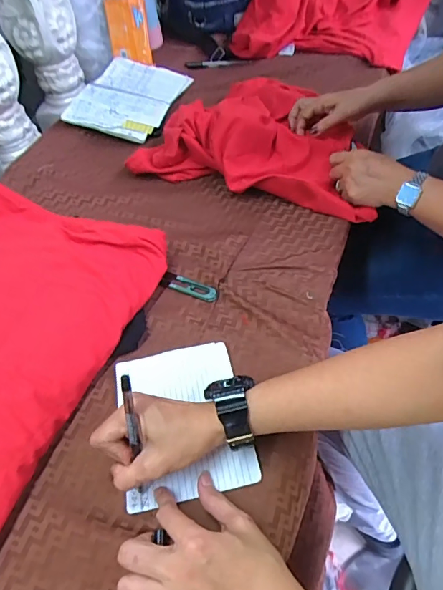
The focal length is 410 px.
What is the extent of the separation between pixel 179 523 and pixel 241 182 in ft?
1.600

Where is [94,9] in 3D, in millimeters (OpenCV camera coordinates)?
(-274, -618, 884)

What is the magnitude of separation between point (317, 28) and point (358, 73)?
170 mm

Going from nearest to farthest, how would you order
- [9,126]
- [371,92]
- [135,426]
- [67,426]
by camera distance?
[135,426] → [67,426] → [371,92] → [9,126]

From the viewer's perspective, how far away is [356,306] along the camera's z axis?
31.57 inches

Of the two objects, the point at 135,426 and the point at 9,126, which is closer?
the point at 135,426

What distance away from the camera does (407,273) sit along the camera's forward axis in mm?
715

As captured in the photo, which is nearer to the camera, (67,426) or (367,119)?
(67,426)

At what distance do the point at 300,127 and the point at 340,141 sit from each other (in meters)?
0.071

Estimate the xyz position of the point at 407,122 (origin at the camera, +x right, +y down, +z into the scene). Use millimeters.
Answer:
(427, -398, 939)

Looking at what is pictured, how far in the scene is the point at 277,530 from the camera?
370 mm

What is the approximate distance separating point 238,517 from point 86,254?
0.354m

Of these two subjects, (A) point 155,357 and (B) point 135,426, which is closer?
(B) point 135,426

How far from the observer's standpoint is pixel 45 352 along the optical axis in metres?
0.445

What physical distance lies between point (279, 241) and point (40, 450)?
40.4cm

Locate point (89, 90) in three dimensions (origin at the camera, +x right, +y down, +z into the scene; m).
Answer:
(-0.274, -0.425, 0.848)

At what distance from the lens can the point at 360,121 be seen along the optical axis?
718mm

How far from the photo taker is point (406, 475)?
0.487 metres

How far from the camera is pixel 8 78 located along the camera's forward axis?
72.2 cm

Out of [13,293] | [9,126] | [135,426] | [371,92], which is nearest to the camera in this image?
[135,426]

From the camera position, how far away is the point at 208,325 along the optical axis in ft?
1.690

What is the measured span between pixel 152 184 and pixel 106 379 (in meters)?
0.375

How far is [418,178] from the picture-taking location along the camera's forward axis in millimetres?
559
